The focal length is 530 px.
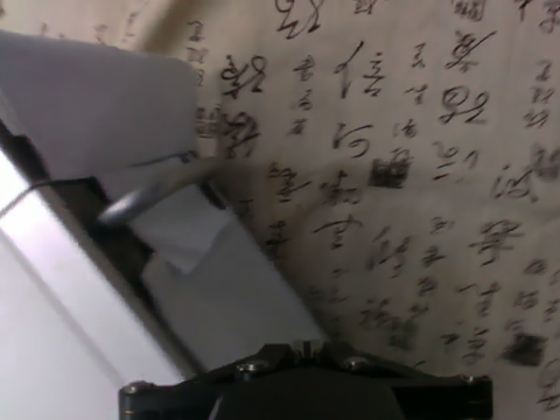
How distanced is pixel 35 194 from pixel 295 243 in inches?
11.01

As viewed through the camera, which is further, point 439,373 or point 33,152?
point 439,373

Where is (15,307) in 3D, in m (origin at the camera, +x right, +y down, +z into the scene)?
(-0.110, 0.041, 0.230)

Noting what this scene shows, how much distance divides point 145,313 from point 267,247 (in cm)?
25.0

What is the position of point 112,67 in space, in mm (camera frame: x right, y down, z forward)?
(-98, -84, 318)

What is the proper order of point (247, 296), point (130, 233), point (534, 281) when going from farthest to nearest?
point (534, 281) > point (247, 296) > point (130, 233)

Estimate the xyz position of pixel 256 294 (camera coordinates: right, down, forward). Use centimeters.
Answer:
(-1.7, 5.9, 37.1)

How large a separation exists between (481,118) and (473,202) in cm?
7.3

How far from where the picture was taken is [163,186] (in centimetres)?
28.6

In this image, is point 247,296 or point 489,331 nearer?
point 247,296

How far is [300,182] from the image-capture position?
0.466m

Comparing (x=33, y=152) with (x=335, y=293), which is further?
(x=335, y=293)

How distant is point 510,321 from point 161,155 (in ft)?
1.120

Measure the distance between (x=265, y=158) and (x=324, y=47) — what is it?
108 millimetres

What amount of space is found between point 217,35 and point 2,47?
0.232 m

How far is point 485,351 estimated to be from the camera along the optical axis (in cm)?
48.2

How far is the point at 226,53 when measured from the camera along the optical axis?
45.7 centimetres

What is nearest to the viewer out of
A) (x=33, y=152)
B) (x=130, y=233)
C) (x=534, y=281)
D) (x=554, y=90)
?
(x=33, y=152)

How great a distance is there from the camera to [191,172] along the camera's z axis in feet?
1.126

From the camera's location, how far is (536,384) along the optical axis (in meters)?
0.484

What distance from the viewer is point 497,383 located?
1.601 ft

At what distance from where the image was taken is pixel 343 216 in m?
0.470

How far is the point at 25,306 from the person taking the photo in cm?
23.0
